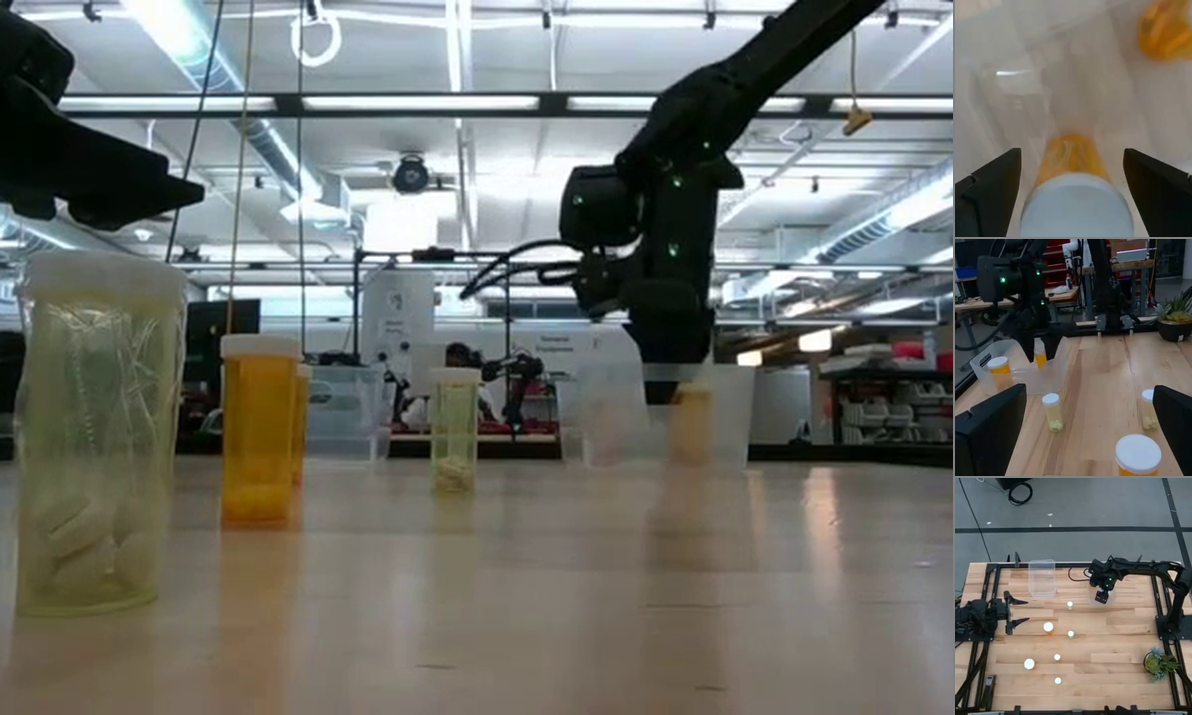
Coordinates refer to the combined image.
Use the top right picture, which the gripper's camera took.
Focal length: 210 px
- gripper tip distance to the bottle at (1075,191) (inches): 1.1
